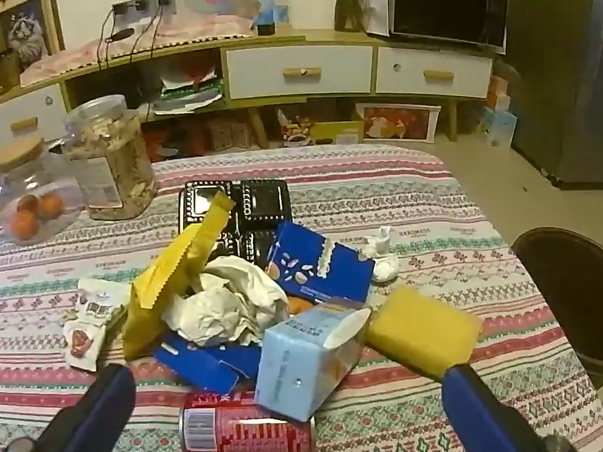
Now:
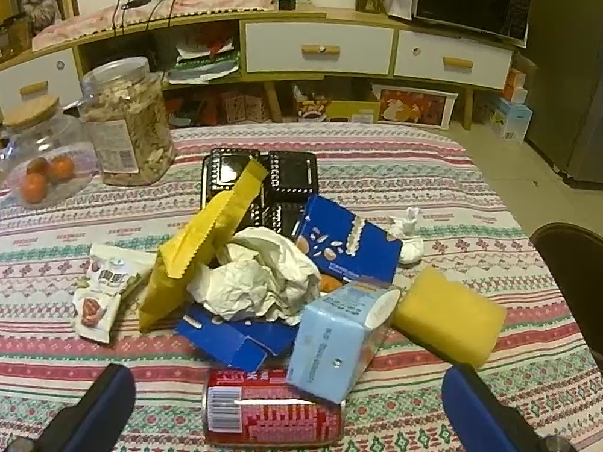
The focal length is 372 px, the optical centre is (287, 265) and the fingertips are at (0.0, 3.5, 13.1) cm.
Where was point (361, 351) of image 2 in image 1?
[322, 370]
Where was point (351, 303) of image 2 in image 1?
[313, 325]
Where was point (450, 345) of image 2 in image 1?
[424, 359]
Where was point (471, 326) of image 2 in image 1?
[446, 339]
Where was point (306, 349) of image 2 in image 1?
[268, 371]
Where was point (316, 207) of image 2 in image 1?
[286, 233]
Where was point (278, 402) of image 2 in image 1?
[249, 422]
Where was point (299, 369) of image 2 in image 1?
[265, 390]
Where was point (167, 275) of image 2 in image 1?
[141, 306]
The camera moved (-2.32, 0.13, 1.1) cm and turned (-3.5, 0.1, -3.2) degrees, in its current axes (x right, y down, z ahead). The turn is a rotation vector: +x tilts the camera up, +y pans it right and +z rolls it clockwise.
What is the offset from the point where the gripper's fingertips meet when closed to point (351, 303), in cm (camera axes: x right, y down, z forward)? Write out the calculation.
Match in image 1: (313, 325)
Lens distortion: small
With the camera's turn undone = (313, 325) rotated by (3.5, -0.1, 3.2) degrees = (309, 303)
Disparity in x = 309 - 351 = -42 px
Pixels from centre = 309 - 287 = 22 px
Depth = (focal length · move right - pixels from centre · move ahead) / disparity = (372 · (-2.32) - 22 · 1.1) / (-42) = (-863.04 - 24.2) / (-42) = -887.24 / (-42) = 21.1 cm
Right of the camera = (x - centre x) · depth / focal length = (351 - 287) · 21.1 / 372 = 3.6 cm
Down from the camera = (y - centre y) · depth / focal length = (303 - 265) · 21.1 / 372 = 2.2 cm
Offset = (right, down, depth) - fingertips = (3.6, 2.2, 21.1) - (0.0, 3.5, 13.1) = (3.6, -1.3, 8.0) cm
Between the fingers? no
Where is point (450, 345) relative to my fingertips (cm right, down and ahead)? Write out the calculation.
Match in image 1: (424, 359)
Lens distortion: too large to triangulate
Depth by eye ≈ 26.4 cm
Right of the camera ≈ 12.7 cm
Down from the camera ≈ 6.2 cm
Offset = (right, down, depth) - fingertips = (12.7, 6.2, 26.4) - (0.0, 3.5, 13.1) = (12.7, 2.7, 13.3) cm
Between the fingers? no
